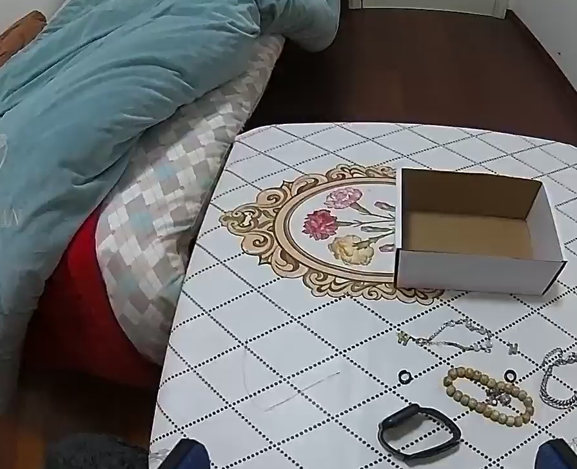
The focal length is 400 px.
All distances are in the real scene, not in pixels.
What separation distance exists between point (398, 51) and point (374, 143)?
1366mm

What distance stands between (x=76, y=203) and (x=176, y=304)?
200 millimetres

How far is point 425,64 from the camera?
157.2 centimetres

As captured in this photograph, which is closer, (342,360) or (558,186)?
(342,360)

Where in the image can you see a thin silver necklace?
(453, 335)

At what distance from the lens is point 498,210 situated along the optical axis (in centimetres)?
44.9

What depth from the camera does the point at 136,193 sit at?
54.4cm

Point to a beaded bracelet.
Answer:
(487, 395)

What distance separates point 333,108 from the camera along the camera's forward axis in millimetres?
1416

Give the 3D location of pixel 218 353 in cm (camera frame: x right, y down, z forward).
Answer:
(-7.9, 12.5, 41.2)

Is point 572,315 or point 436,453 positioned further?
point 572,315

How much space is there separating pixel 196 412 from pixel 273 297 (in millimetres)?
152

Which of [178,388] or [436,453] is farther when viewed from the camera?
[178,388]

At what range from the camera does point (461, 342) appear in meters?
0.37

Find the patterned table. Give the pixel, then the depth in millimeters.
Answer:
(302, 437), 340 millimeters

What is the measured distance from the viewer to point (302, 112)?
4.686 ft

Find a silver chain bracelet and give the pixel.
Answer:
(564, 377)

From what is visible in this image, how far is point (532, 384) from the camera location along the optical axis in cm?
32.2

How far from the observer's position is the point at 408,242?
454 millimetres

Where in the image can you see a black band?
(418,433)

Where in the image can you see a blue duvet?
(63, 101)

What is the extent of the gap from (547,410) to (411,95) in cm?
133.8

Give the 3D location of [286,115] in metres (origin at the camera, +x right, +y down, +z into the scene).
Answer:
(-0.021, -0.445, 1.434)
